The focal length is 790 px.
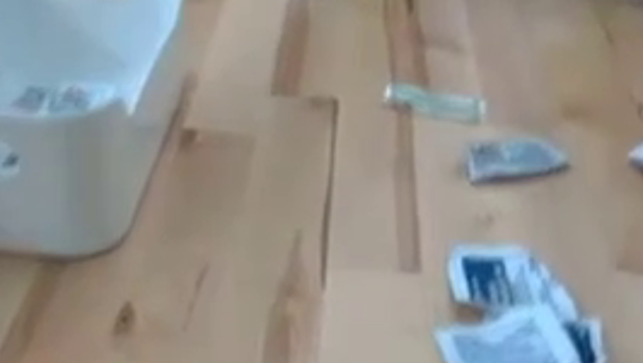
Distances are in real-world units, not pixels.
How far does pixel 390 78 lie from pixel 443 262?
0.176m

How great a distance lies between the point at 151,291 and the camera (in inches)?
14.10

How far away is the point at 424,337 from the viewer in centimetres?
34.4

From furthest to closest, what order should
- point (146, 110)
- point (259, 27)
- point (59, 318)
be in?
point (259, 27) > point (146, 110) > point (59, 318)

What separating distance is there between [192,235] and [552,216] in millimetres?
185

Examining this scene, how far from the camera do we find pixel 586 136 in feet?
1.577

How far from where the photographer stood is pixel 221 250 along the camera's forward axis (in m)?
0.383

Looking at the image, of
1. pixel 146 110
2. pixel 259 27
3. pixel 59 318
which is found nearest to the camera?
pixel 59 318

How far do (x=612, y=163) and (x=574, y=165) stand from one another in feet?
0.073

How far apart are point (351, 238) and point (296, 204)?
0.038 metres

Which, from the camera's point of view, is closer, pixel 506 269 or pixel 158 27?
pixel 506 269

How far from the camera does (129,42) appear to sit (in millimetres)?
499

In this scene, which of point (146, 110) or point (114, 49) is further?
point (114, 49)

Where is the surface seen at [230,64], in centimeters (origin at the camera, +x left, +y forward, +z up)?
(6.2, 53.2, 7.7)

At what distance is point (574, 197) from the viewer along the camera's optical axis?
0.431 metres

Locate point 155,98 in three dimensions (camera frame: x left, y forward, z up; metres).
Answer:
(0.089, 0.417, 0.044)

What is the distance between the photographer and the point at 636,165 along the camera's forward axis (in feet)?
1.499

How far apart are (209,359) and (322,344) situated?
0.163ft

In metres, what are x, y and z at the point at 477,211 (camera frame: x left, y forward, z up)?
(-0.080, 0.418, -0.017)

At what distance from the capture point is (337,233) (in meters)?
0.397

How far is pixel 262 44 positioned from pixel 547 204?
232 millimetres

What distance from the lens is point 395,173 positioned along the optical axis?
44.2 cm

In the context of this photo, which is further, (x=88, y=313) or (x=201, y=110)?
(x=201, y=110)
